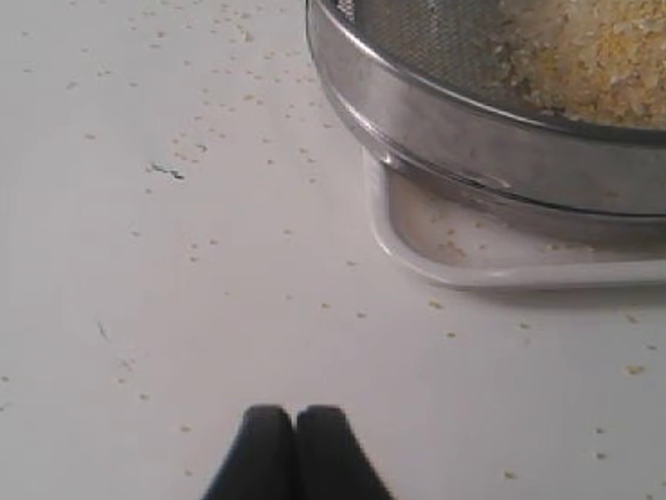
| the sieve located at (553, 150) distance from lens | 243 mm |
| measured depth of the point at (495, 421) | 245 mm |
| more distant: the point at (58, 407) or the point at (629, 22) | the point at (629, 22) |
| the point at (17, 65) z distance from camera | 361 mm |
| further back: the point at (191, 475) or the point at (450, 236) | the point at (450, 236) |
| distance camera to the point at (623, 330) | 264 mm |
